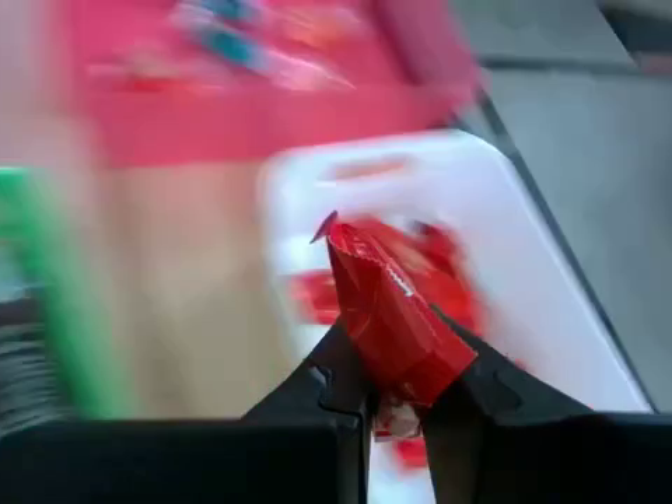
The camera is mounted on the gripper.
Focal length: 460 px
* **sensor-to-red candy near x=391, y=321 distance:** 7.4 centimeters
* **point x=361, y=206 camera depth:** 27.4 centimeters
* **point x=228, y=371 depth value:** 23.7 centimeters
* **range to point x=567, y=256:** 162.9 centimeters
* **range to point x=319, y=298:** 21.1 centimeters
* **estimated depth of point x=647, y=298:** 167.1 centimeters
